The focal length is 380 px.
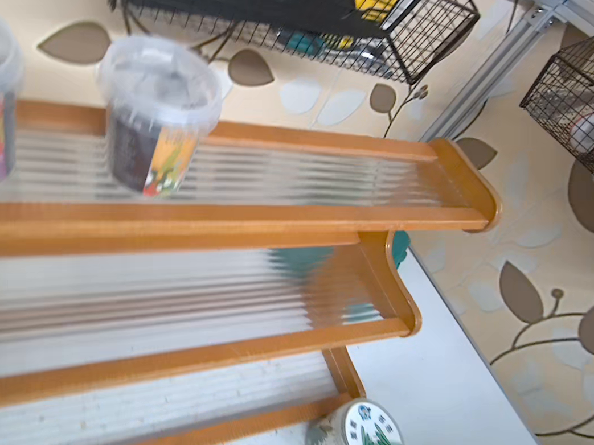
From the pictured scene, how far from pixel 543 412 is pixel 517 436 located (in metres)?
0.123

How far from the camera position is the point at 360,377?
23.64 inches

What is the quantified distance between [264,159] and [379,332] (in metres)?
0.242

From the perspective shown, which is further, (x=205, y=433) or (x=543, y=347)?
(x=543, y=347)

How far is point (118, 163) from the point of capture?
21.9 cm

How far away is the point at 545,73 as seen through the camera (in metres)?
0.636

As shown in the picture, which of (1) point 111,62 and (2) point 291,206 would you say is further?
(2) point 291,206

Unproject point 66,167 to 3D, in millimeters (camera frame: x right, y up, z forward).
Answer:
(-142, 33, 216)

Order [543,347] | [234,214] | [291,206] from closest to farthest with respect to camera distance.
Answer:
[234,214] → [291,206] → [543,347]

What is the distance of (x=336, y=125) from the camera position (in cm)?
77.8

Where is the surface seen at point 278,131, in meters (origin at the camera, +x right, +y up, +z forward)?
(-0.020, 0.073, 0.350)

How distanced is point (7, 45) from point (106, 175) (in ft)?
0.268

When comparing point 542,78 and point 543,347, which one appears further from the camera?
point 543,347

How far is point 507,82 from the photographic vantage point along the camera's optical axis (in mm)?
847

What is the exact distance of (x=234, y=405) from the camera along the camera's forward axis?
47.0 cm

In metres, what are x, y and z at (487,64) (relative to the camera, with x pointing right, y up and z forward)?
(0.329, 0.264, 0.837)

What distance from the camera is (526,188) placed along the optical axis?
81.8cm

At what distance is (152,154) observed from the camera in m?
0.210

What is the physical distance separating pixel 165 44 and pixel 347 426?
0.405 meters

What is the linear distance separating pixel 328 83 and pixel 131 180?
52.4 cm

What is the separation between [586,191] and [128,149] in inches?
30.38

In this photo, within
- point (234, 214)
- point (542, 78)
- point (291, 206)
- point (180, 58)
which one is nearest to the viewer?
point (180, 58)

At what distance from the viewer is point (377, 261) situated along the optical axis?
51.9cm
